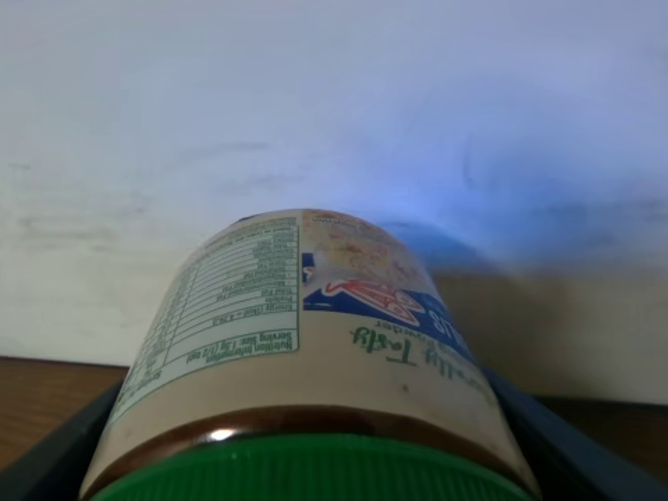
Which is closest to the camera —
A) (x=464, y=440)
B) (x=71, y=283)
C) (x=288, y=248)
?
(x=464, y=440)

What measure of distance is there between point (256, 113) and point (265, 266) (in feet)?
0.27

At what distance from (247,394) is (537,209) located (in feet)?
0.43

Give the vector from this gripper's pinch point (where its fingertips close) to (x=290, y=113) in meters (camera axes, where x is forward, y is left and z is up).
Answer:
(0.047, 0.005, 0.078)

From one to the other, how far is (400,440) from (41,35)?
15.4cm

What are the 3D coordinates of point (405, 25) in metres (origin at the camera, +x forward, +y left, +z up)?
(0.117, -0.018, 0.057)

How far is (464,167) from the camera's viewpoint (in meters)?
0.15

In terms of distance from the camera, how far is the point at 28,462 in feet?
0.20

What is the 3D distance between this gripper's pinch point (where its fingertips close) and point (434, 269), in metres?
0.11

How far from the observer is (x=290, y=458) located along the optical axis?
0.159 ft

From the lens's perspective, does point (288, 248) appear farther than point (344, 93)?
No

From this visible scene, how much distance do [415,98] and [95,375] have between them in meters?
0.33

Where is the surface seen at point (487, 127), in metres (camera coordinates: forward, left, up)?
(0.136, -0.044, 0.036)

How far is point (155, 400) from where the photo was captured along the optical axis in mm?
60

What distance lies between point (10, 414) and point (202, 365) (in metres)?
0.37

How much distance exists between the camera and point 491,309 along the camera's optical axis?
0.674ft

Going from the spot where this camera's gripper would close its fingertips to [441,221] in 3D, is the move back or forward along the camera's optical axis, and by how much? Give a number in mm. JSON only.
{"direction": "forward", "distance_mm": 74}

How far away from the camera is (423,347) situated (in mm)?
68

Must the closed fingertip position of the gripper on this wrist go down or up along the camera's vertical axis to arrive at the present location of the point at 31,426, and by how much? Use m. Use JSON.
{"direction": "down", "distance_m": 0.097}

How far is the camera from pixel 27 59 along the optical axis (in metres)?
0.14

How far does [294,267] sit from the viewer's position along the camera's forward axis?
7.6cm

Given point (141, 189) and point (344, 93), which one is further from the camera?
point (141, 189)

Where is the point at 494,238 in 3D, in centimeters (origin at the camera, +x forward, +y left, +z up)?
(17.1, -5.8, 0.4)

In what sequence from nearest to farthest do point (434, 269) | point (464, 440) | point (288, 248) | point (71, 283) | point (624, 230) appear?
point (464, 440)
point (288, 248)
point (624, 230)
point (434, 269)
point (71, 283)

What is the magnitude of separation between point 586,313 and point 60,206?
9.23 inches

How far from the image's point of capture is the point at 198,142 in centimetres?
15.6

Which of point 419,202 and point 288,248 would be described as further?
point 419,202
